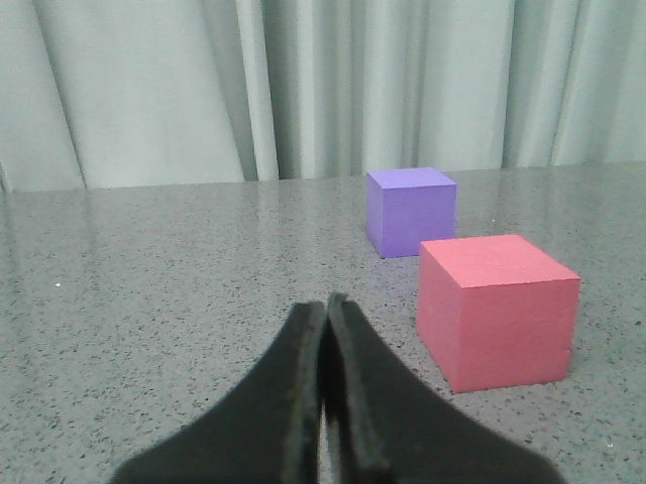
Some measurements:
Please determine how far apart the spot at pixel (x=275, y=415) and the spot at pixel (x=390, y=151) are.
A) 23.6cm B) 61.2cm C) 98.7cm D) 38.0cm
B) 61.2cm
How much extra distance from the camera does the spot at pixel (x=390, y=151) have compared with the spot at pixel (x=621, y=333)?
A) 79.7cm B) 173.3cm C) 376.9cm D) 36.6cm
D) 36.6cm
Which one's nearer, the spot at pixel (x=157, y=430) or the spot at pixel (x=146, y=26)?
A) the spot at pixel (x=157, y=430) B) the spot at pixel (x=146, y=26)
A) the spot at pixel (x=157, y=430)
Tell me: the spot at pixel (x=523, y=270) or the spot at pixel (x=275, y=415), which is nearer the camera?
A) the spot at pixel (x=275, y=415) B) the spot at pixel (x=523, y=270)
A) the spot at pixel (x=275, y=415)
Give the depth of the spot at pixel (x=492, y=401) relative to the camera.
A) 14.4cm B) 24.3cm C) 41.2cm D) 8.5cm
B) 24.3cm
